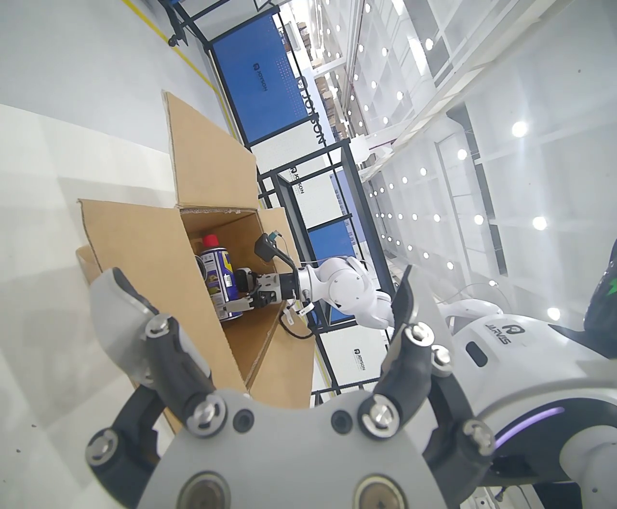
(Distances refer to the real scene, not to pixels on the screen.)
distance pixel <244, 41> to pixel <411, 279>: 13.8 ft
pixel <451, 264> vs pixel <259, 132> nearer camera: pixel <259, 132>
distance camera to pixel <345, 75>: 17.7 ft
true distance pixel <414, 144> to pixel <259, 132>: 13.5 ft
